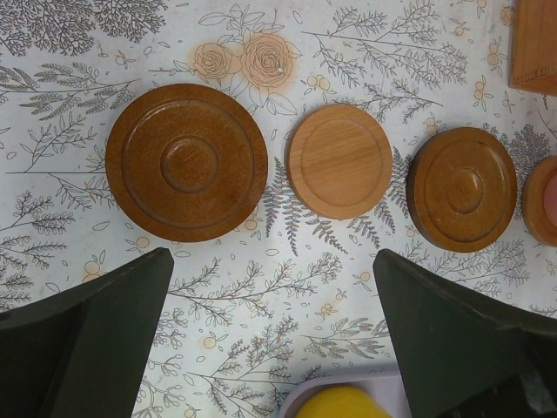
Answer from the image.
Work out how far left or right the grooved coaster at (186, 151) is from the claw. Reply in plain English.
About 2.4 inches left.
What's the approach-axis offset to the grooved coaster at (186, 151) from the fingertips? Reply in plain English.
About 4.0 inches along the axis.
